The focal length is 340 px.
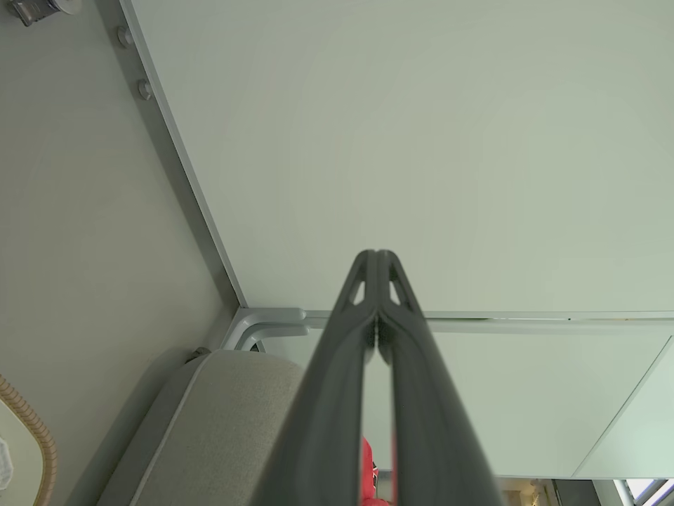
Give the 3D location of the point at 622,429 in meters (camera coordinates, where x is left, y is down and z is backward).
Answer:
(-0.902, 0.558, -0.959)

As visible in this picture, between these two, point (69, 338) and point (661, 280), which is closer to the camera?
point (69, 338)

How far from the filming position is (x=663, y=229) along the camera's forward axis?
63.2 cm

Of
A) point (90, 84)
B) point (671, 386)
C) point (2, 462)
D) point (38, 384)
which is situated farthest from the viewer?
point (671, 386)

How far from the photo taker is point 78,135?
0.614 metres

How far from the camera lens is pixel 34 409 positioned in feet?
1.612

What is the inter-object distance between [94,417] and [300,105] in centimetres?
65.3

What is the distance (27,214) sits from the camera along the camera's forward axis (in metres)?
0.518

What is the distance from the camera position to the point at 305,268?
846 millimetres

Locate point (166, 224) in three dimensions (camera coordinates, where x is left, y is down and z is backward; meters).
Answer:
(0.388, -0.064, -0.813)

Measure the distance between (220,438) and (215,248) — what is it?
428 millimetres

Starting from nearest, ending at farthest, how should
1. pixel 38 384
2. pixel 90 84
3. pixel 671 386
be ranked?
1. pixel 38 384
2. pixel 90 84
3. pixel 671 386

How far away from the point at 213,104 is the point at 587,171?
2.359 feet

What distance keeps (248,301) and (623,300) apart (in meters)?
0.930

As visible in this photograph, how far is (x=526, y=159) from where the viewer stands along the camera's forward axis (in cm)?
61.9

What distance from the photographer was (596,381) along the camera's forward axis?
2.842ft

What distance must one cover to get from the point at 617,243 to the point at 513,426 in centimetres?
67.8

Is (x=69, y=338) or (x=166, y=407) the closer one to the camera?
(x=69, y=338)

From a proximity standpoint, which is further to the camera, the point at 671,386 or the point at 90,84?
the point at 671,386

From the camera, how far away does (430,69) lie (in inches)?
22.73

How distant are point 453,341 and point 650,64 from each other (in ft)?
2.236

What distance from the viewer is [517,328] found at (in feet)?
2.676

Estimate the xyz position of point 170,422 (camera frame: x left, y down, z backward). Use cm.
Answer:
(32.5, 33.0, -67.1)
